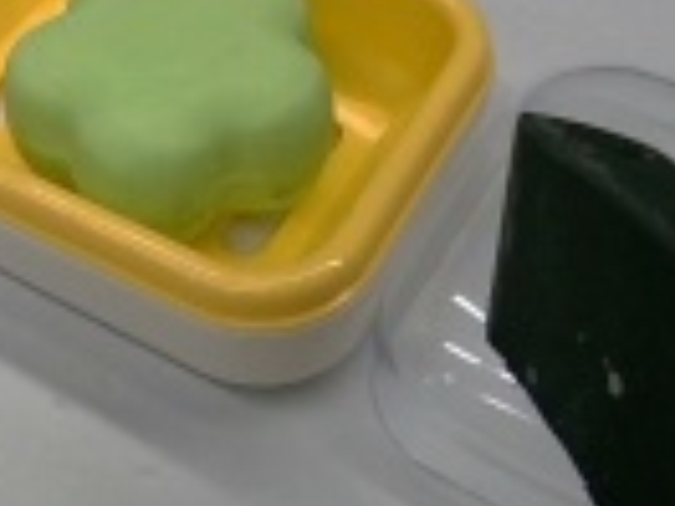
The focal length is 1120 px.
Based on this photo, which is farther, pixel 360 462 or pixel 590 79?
pixel 590 79

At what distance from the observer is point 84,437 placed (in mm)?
211

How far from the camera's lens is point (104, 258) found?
198 millimetres

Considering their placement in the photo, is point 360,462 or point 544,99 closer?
point 360,462

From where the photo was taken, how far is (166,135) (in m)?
0.199

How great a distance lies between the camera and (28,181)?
0.656 ft

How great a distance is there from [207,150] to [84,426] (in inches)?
2.31

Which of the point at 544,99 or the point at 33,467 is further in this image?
the point at 544,99

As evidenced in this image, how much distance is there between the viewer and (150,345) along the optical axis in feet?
0.694

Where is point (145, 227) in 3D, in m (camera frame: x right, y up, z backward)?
(-0.034, 0.004, -0.196)

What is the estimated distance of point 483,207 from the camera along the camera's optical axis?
0.245 m

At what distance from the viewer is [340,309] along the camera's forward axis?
0.643ft

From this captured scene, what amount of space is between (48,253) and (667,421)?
142mm

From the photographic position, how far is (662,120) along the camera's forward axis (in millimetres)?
263

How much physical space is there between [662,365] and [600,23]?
0.214 m

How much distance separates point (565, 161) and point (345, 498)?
125 millimetres

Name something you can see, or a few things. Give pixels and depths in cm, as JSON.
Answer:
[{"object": "green flower-shaped soap", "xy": [176, 84], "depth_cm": 20.4}]

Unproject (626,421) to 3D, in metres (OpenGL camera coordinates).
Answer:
(0.020, -0.012, -0.088)
